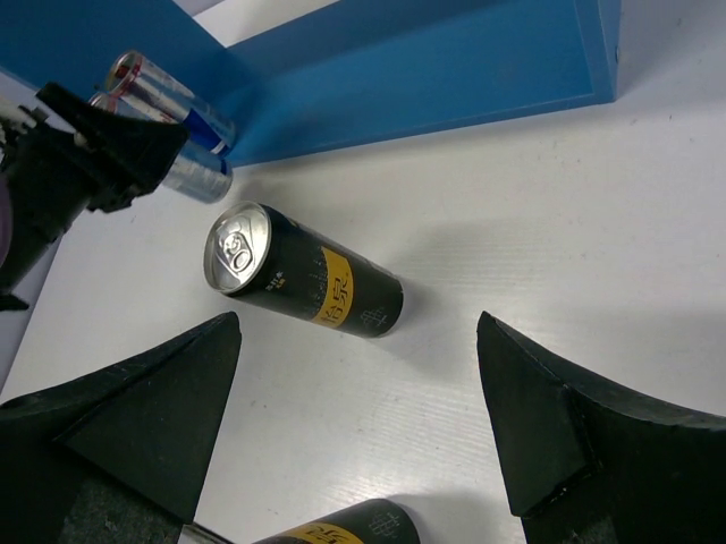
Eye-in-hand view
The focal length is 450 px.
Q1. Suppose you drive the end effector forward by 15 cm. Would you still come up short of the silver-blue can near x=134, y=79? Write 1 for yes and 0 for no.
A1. 1

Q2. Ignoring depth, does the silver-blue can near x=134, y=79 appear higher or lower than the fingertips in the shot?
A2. In the shot, the silver-blue can near x=134, y=79 appears higher than the fingertips.

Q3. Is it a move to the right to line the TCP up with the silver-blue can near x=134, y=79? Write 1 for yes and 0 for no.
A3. 0

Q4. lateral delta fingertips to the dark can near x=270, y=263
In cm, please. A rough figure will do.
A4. For the dark can near x=270, y=263: 5 cm left.

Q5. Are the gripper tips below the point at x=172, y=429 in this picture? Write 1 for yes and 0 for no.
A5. 0.

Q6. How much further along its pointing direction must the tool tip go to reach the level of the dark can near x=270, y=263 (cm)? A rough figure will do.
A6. Still 7 cm.

